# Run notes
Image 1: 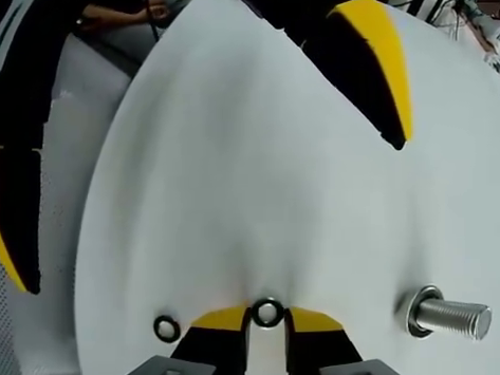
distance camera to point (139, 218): 13.6 cm
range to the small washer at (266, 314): 11.3 cm
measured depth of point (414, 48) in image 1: 19.6 cm
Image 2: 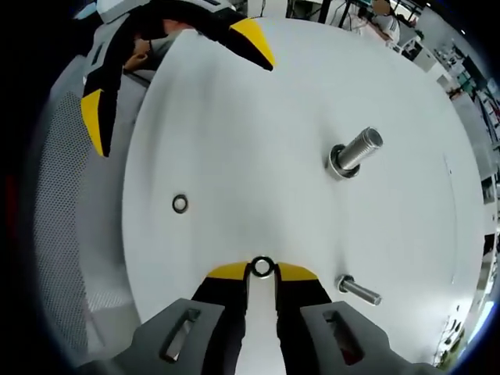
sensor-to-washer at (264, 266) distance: 12.6 cm
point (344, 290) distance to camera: 12.4 cm
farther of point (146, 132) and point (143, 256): point (146, 132)
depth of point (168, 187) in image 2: 15.5 cm
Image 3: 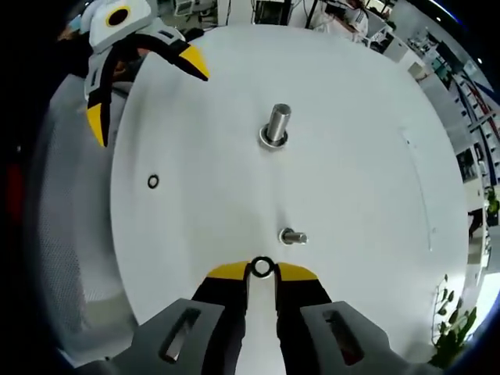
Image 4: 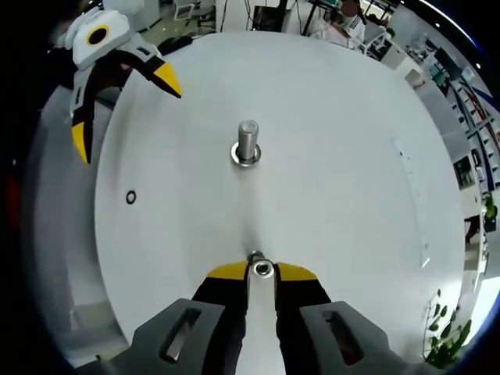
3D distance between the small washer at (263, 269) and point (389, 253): 23.0 cm
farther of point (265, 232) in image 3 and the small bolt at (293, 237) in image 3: point (265, 232) in image 3
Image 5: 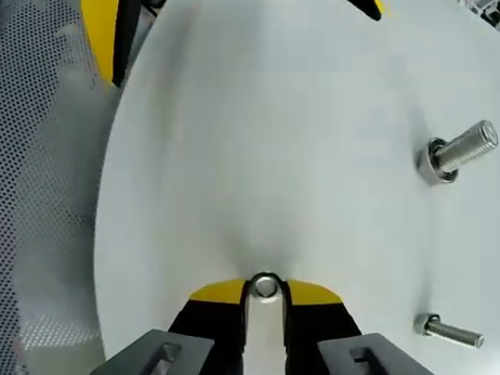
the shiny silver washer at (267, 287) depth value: 12.3 cm
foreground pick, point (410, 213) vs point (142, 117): point (410, 213)
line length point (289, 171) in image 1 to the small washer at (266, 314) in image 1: 8.8 cm
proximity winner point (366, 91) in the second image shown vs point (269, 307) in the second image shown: point (269, 307) in the second image shown
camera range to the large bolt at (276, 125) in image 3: 16.3 cm
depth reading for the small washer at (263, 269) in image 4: 12.1 cm
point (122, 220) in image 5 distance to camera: 13.6 cm
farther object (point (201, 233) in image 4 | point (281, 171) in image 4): point (281, 171) in image 4
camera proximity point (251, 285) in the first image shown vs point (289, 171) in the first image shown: point (251, 285) in the first image shown
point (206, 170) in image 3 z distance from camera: 19.5 cm
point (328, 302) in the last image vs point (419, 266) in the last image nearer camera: point (328, 302) in the last image
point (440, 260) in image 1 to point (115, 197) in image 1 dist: 24.4 cm
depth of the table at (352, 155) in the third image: 21.8 cm
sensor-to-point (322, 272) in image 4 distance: 17.8 cm
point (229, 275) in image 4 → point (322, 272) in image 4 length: 14.7 cm
